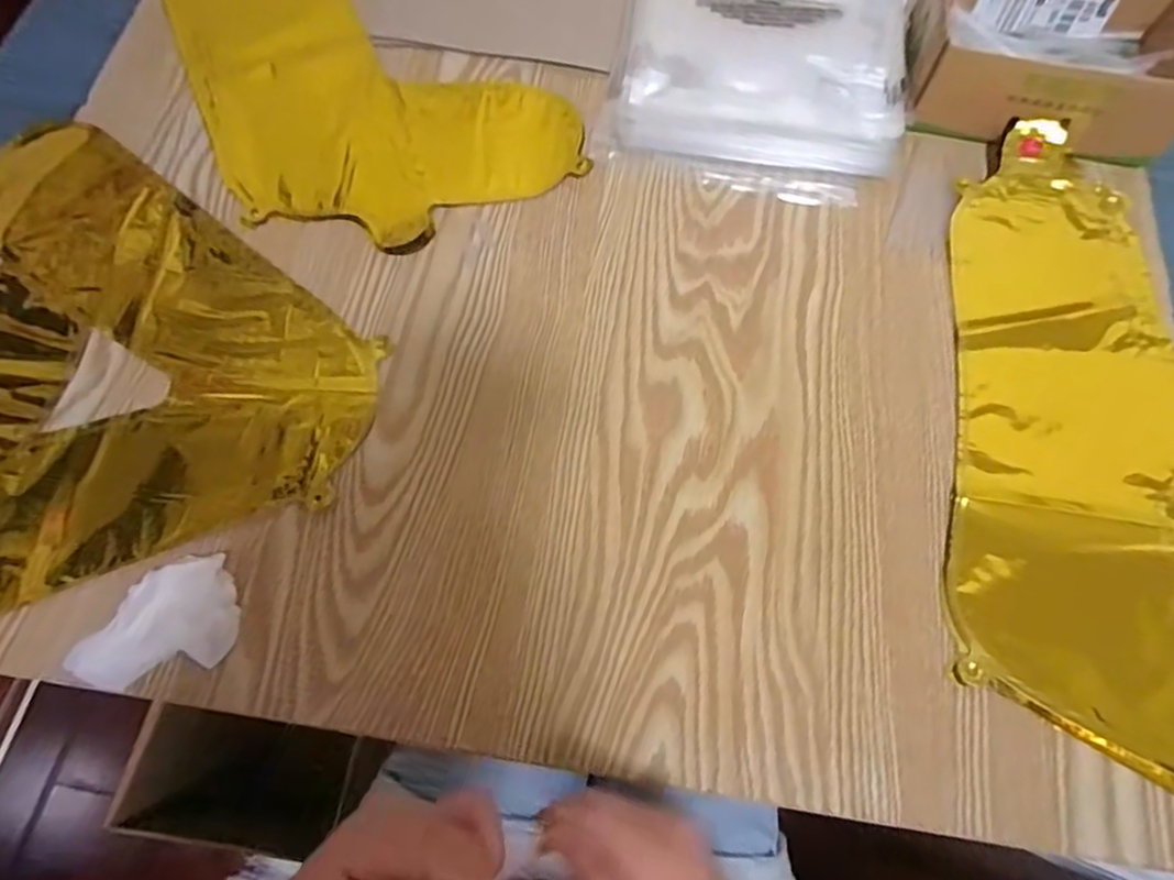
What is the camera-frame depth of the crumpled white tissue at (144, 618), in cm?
37.0
